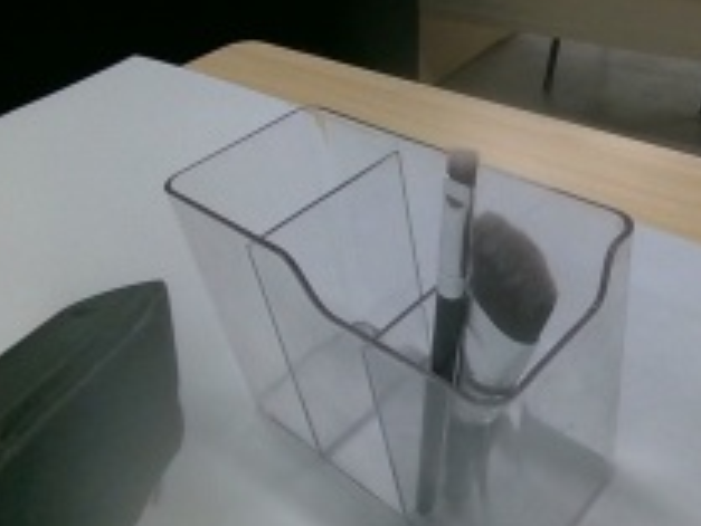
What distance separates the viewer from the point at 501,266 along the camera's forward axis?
0.121m

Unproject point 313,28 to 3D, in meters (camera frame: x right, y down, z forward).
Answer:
(-0.056, -0.381, 1.198)

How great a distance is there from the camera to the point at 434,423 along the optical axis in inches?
6.97

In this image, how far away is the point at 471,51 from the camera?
2.047m

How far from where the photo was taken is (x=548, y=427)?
0.175 m

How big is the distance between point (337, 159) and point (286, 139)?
1.8 cm

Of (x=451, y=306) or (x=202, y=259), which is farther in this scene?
(x=202, y=259)

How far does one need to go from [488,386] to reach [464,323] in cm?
1.9

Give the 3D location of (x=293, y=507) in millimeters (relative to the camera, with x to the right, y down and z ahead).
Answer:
(-18, 81, 248)

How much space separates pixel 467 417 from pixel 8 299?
0.927 ft

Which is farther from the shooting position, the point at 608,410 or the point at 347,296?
the point at 347,296

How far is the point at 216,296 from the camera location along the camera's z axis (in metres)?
0.248

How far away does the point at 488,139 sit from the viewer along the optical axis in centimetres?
45.9

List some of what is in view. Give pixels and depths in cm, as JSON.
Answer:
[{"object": "dark-handled makeup brush", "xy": [451, 330], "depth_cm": 15.2}]

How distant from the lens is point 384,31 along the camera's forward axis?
131.9 centimetres

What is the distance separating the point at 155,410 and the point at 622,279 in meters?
0.127

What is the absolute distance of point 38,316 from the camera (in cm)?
35.9

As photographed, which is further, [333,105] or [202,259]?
[333,105]
